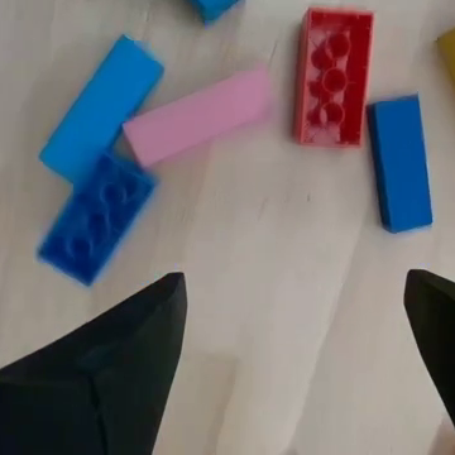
Input: If the long blue studded brick at (127, 76) slid sideways at a constant speed, which way, right or left, would get it out of the photo sooner?
Output: left
Input: Tapping the pink bar on its right side as the camera sees it: will that move the pink bar away from the long blue studded brick at (127, 76)?
Output: no
